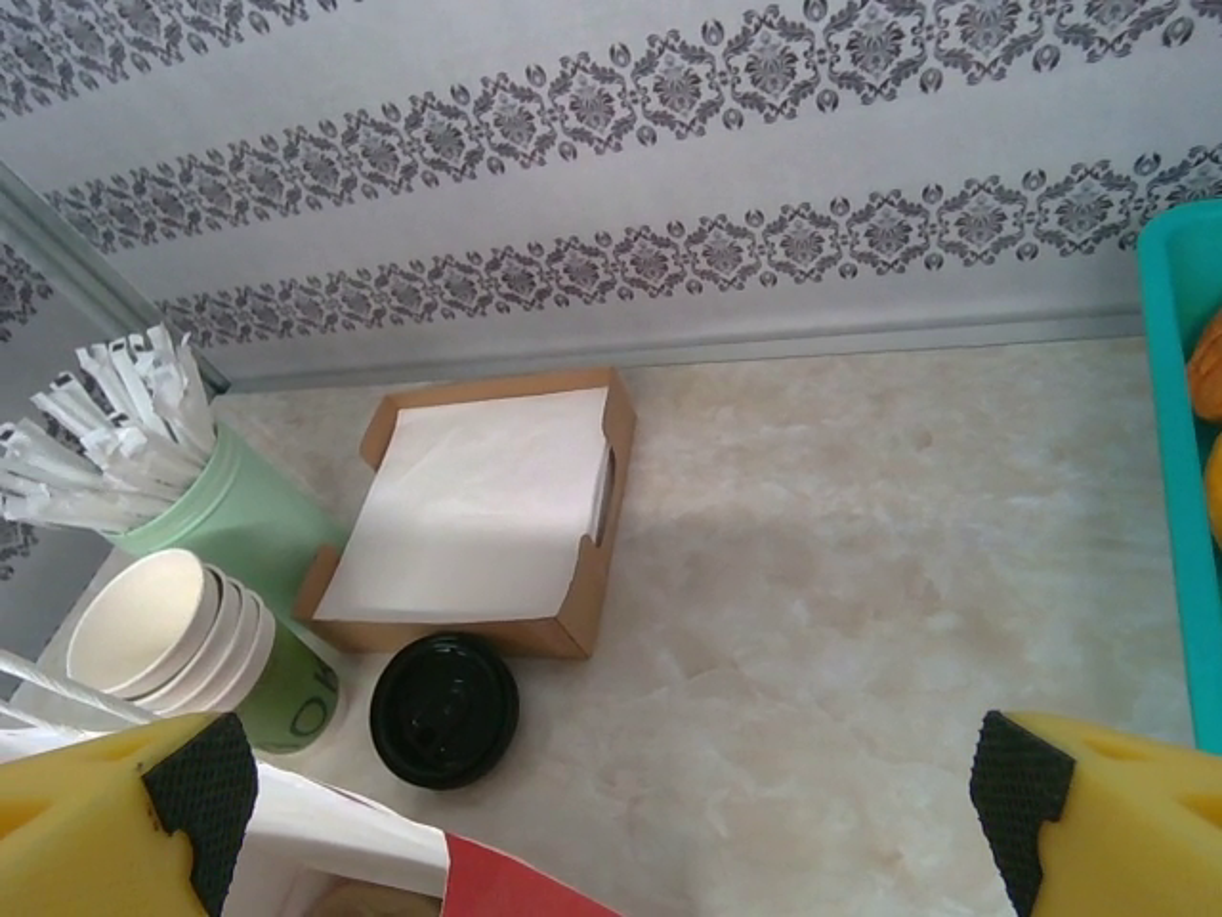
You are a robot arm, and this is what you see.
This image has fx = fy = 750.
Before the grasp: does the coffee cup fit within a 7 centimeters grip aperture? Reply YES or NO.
NO
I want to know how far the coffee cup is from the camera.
46.9 centimeters, roughly.
